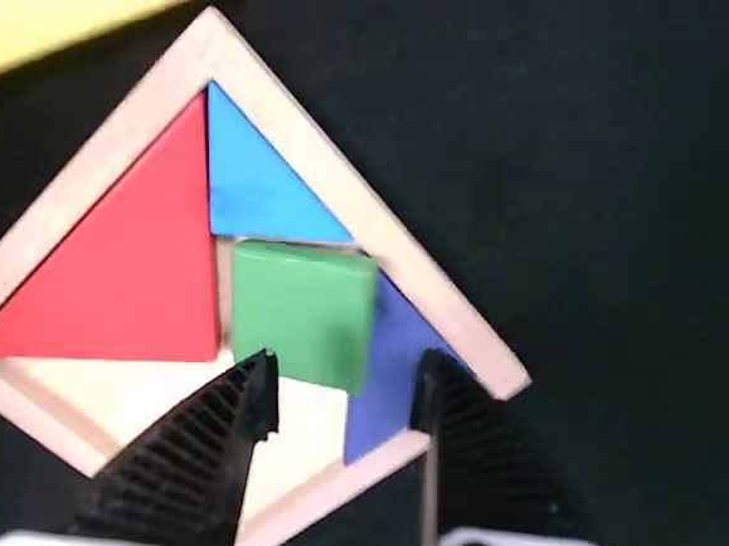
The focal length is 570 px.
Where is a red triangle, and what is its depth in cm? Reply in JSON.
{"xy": [122, 292], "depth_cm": 15.1}
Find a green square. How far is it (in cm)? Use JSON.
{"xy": [302, 298], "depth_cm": 14.5}
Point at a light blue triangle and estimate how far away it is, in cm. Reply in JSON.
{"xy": [259, 198], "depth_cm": 14.0}
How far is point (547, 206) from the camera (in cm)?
14.8
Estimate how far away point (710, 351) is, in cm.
16.7
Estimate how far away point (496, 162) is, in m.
0.143
